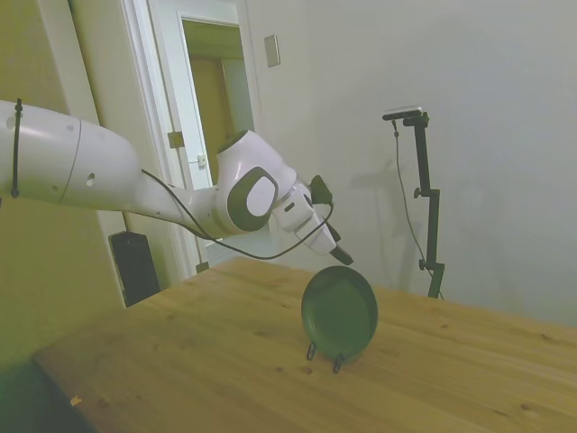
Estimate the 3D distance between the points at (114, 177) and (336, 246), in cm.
42.2
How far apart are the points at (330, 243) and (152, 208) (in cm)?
31.0
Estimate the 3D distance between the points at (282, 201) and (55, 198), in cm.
34.9
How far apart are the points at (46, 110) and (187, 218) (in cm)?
27.1
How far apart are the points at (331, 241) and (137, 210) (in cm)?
33.0
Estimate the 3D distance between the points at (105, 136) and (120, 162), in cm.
3.6
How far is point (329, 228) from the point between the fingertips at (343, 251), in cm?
5.9
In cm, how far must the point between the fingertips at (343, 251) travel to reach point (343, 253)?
6.6
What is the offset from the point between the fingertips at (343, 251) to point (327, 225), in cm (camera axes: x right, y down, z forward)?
-3.3, -5.8, 0.7
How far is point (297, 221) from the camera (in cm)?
62.0
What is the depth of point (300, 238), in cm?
63.2
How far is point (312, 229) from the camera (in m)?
0.626
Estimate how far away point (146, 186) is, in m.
0.562
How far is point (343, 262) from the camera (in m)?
0.735
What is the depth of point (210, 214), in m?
0.592
